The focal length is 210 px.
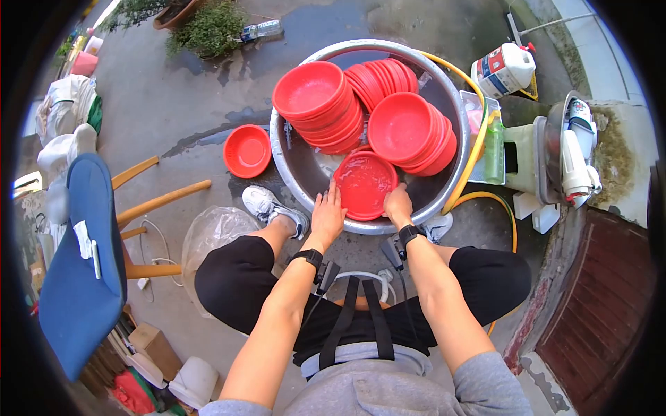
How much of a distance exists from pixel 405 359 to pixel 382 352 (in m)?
0.057

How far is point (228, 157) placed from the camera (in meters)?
0.628

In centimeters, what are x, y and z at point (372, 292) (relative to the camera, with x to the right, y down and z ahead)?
(9.0, 20.9, 54.2)

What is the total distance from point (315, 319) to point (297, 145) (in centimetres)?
43.9

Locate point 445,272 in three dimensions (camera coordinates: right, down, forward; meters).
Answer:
(0.170, 0.092, 0.301)

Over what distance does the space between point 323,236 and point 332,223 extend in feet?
0.167

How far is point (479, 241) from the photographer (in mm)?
717

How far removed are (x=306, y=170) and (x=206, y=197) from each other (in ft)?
1.466

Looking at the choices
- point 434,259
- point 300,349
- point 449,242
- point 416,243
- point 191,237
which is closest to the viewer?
point 434,259

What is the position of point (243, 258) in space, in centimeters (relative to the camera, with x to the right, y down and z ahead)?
(-16.2, 7.4, 33.4)

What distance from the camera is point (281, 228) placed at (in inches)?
22.31

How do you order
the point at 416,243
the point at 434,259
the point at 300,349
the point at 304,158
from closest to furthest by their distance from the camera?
1. the point at 434,259
2. the point at 416,243
3. the point at 300,349
4. the point at 304,158

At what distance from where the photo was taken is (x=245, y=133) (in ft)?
2.029

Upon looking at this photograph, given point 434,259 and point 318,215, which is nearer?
point 434,259

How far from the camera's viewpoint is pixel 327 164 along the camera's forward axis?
2.117ft

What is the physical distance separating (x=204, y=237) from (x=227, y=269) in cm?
48.7

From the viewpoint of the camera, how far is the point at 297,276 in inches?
13.43

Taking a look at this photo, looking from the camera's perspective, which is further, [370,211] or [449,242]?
[449,242]

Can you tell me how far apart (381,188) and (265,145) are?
40.3 centimetres

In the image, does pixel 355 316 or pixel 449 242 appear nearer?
pixel 355 316

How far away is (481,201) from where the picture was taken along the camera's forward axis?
692 millimetres

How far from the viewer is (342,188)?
570 mm

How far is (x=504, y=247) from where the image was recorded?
0.726 m
